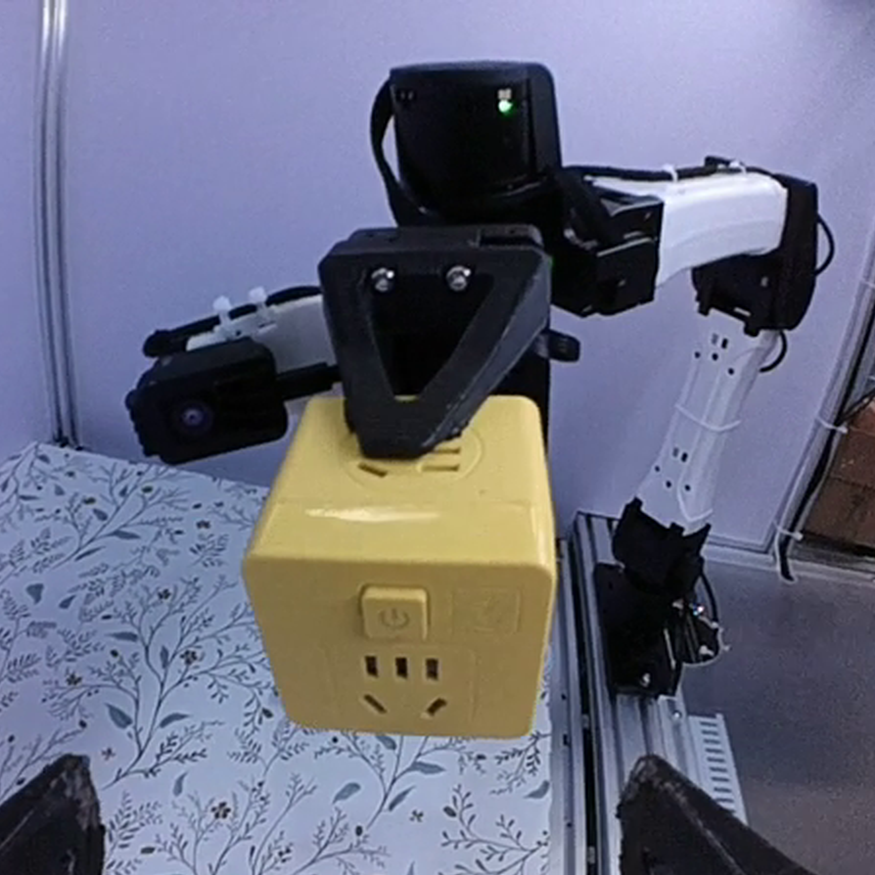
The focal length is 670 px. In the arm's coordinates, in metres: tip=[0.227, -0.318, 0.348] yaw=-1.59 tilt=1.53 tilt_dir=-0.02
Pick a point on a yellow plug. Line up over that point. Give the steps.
Yellow plug: pixel (400, 576)
Where the gripper would land: below the image
Offset right in the image ≈ 0.006 m
Offset up in the image ≈ 0.037 m
Image right, in the arm's axes = (cos(yaw), sin(yaw)) = (cos(-1.59), sin(-1.59)) = (-0.019, -1.000)
Image up, in the arm's axes = (-sin(yaw), cos(yaw)) = (1.000, -0.019)
Move = offset right × image right + offset up × image up = 0.006 × (-0.019, -1.000) + 0.037 × (1.000, -0.019) = (0.037, -0.007) m
Target = tip + move = (0.227, -0.318) + (0.037, -0.007) = (0.264, -0.325) m
Distance to move = √(0.037² + (-0.007)²) = 0.038 m
Lined up before the move (within 0.02 m)? 0.038 ≥ 0.02, so no
